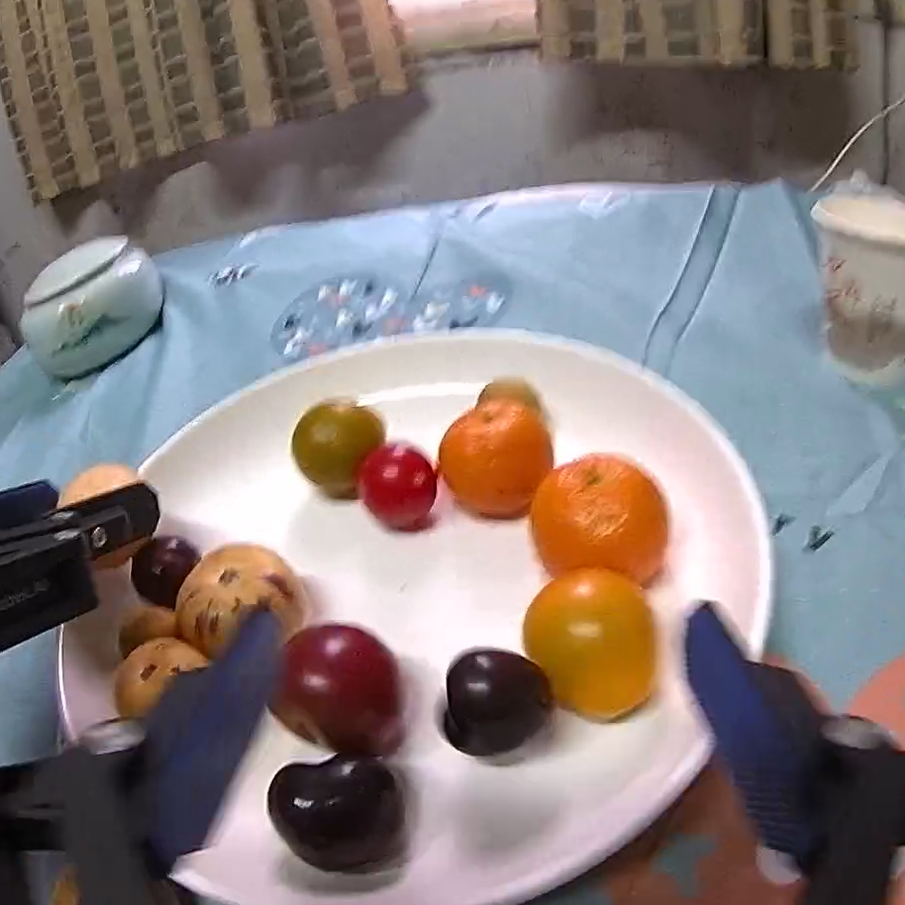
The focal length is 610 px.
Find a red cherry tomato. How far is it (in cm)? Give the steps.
Pixel: (400, 485)
Edge pixels: (398, 443), (398, 531)
Span in the image = 531 − 443 = 88 px
Actual span ≈ 3.4 cm
Distance = focal length × actual span / span in the image = 610 × 3.4 / 88 = 23.6 cm
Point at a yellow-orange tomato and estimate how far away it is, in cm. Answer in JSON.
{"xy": [590, 642], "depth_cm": 15.2}
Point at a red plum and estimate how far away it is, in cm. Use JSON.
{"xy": [341, 688], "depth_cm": 15.0}
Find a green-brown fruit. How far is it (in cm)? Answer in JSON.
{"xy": [338, 444], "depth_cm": 24.0}
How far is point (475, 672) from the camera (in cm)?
14.3
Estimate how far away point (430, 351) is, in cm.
29.2
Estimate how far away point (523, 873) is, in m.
0.111
